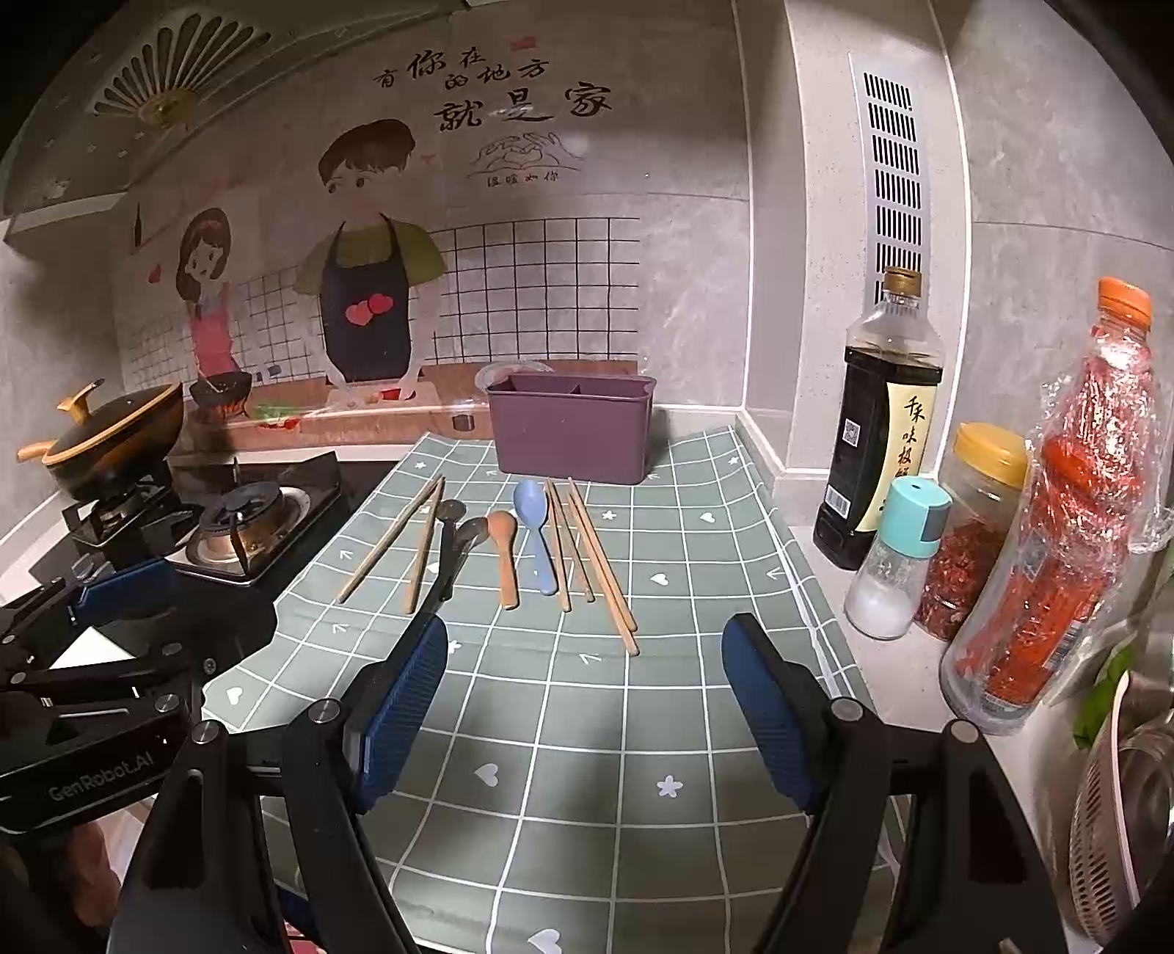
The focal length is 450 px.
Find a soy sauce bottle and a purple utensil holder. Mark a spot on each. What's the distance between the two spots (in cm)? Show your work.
Soy sauce bottle: pixel (894, 352), depth ≈ 27.3 cm
Purple utensil holder: pixel (556, 425), depth ≈ 49.8 cm
Gap in the image plane ≈ 27.0 cm
Depth gap = 49.8 - 27.3 = 22.5 cm
Total distance = √(gap in the image plane² + depth gap²) = √(27.0² + 22.5²) = 35.1 cm
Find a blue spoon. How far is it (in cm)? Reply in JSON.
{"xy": [527, 494], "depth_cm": 45.5}
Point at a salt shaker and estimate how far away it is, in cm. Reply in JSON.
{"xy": [886, 588], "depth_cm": 26.8}
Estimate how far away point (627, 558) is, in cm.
39.1
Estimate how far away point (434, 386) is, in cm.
61.5
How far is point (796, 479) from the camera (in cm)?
40.7
